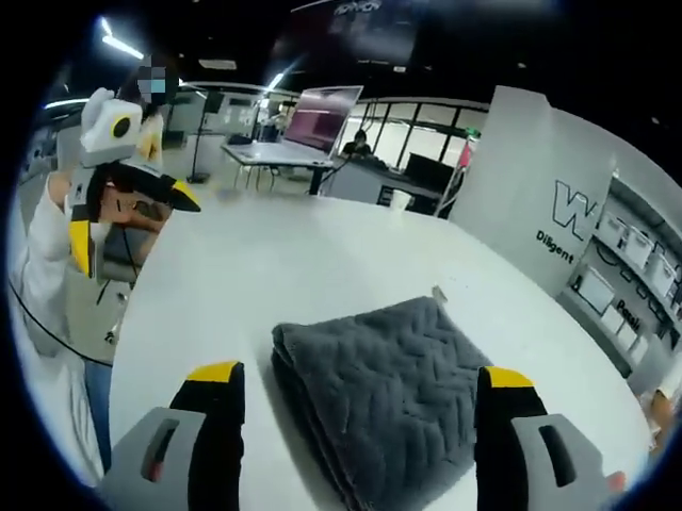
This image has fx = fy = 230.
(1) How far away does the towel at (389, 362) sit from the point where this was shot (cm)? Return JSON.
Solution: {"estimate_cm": 17.3}
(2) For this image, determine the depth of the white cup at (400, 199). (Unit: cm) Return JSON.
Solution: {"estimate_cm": 80.8}
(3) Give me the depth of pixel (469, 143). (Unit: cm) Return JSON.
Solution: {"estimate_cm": 224.5}
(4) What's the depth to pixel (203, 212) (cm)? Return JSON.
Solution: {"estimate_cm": 40.9}
